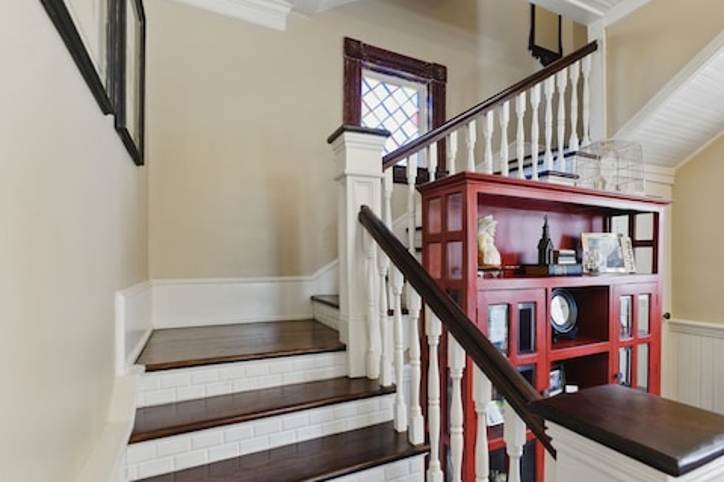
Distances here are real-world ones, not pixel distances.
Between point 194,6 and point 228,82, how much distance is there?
464 millimetres

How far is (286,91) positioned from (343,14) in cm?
79

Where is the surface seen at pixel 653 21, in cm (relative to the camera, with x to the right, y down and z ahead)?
(186, -139, 252)

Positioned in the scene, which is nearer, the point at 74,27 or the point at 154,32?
the point at 74,27

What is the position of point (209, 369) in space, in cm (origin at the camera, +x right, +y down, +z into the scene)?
(-61, 53, 174)

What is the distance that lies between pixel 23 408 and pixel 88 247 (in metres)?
0.54

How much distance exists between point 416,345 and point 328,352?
494 millimetres

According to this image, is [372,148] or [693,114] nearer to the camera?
[372,148]

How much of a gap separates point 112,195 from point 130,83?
0.60 m

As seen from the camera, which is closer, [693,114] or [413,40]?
[693,114]

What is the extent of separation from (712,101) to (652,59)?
48 centimetres

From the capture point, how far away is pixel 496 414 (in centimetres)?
192

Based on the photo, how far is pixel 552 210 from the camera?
235 centimetres

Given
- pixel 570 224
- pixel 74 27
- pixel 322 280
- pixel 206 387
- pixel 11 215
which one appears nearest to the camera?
pixel 11 215

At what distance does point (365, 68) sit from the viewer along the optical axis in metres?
3.30

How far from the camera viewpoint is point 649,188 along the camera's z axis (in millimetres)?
2941

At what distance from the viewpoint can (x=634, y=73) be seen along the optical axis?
2.63 metres

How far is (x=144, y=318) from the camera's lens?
2198 millimetres

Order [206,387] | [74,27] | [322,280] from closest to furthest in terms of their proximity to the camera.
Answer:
1. [74,27]
2. [206,387]
3. [322,280]

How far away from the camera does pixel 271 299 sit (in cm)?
288

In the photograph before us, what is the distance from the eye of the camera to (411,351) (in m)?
1.60

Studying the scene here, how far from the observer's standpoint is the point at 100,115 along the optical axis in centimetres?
125

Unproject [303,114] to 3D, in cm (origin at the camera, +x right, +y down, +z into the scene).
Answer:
(-40, -90, 306)
